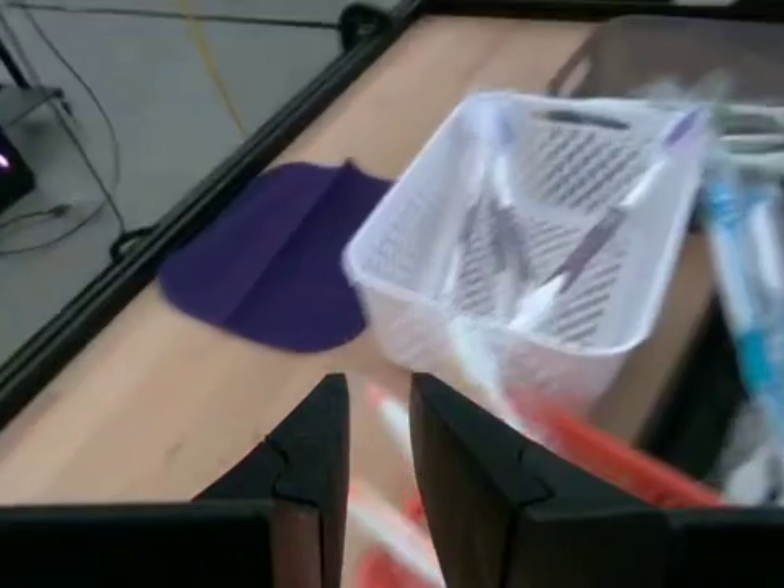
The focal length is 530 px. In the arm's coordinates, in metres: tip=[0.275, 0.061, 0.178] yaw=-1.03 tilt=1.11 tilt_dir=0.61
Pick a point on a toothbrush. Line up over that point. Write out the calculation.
Toothbrush: at (392, 530)
Where the gripper would land: (400, 576)
Gap right in the picture ≈ -0.002 m
Gap up in the picture ≈ 0.015 m
Picture right, in the arm's axes = (cos(yaw), sin(yaw)) = (cos(-1.03), sin(-1.03)) = (0.515, -0.857)
Picture up, in the arm's axes = (-sin(yaw), cos(yaw)) = (0.857, 0.515)
Move = gap right × picture right + gap up × picture up = -0.002 × (0.515, -0.857) + 0.015 × (0.857, 0.515) = (0.012, 0.009) m
Target = tip + move = (0.275, 0.061) + (0.012, 0.009) = (0.287, 0.070) m
Length of the move = √(0.012² + 0.009²) = 0.015 m
Lined up before the move (within 0.02 m)? 0.015 < 0.02, so yes
